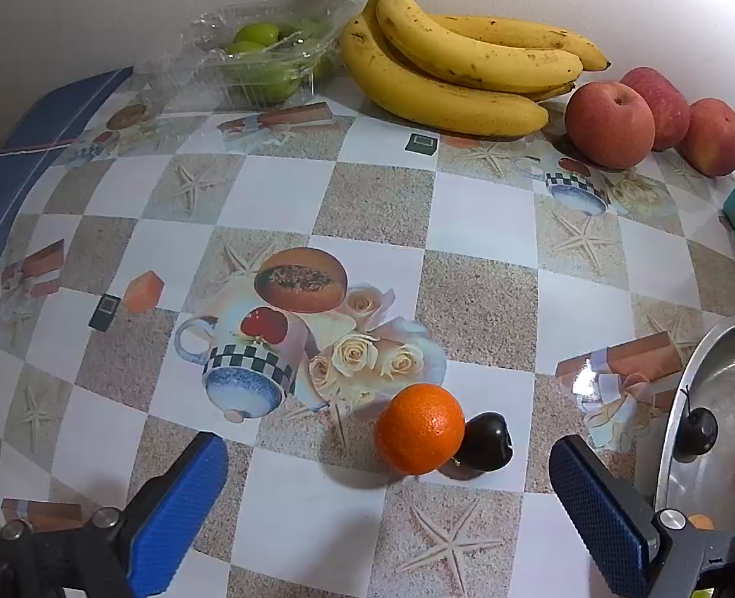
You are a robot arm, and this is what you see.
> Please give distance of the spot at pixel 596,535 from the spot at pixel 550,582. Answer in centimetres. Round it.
11 cm.
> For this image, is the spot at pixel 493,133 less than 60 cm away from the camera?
Yes.
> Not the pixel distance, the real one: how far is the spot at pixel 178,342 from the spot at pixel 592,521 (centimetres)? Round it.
21 cm.
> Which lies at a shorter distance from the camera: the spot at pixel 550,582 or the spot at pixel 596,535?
The spot at pixel 596,535.
